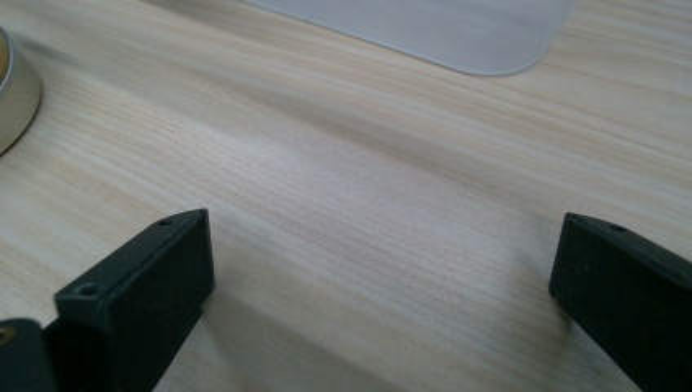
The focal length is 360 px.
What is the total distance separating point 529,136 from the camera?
119 mm

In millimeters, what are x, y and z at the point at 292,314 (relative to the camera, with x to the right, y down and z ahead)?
(-14, 31, 92)

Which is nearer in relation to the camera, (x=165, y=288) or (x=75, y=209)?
(x=165, y=288)

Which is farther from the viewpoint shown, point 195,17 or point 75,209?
point 195,17

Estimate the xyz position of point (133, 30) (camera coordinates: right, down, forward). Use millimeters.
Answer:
(-87, -68, 144)

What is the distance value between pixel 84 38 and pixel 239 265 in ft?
0.394

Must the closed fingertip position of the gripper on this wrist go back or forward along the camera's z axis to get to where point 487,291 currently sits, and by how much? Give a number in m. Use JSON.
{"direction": "back", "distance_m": 0.017}

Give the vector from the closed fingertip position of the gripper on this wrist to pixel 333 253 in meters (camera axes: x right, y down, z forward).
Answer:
(-0.012, 0.010, -0.013)

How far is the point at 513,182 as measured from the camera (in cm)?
11.1

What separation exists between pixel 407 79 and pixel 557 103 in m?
0.054

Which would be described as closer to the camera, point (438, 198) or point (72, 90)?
point (438, 198)

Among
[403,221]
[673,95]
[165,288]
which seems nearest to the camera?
[165,288]

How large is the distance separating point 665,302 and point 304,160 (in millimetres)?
91

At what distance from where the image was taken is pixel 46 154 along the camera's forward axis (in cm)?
11.5

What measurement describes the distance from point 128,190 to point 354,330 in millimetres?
81

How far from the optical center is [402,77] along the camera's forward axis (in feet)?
0.432

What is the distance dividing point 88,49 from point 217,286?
11.4cm

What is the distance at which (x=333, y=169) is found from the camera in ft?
0.370

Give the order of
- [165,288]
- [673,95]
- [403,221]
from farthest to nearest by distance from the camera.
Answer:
[673,95] > [403,221] > [165,288]

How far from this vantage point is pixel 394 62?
0.135 m

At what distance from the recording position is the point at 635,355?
0.063 m

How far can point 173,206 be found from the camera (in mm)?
107

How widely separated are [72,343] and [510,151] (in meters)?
0.120

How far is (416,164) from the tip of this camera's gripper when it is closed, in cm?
2.2

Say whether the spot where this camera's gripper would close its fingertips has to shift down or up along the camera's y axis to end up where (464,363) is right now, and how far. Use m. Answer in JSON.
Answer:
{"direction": "down", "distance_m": 0.035}

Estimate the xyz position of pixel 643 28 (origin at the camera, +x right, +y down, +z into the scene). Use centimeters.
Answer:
(12.2, -6.8, 14.4)

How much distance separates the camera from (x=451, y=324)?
0.091 m
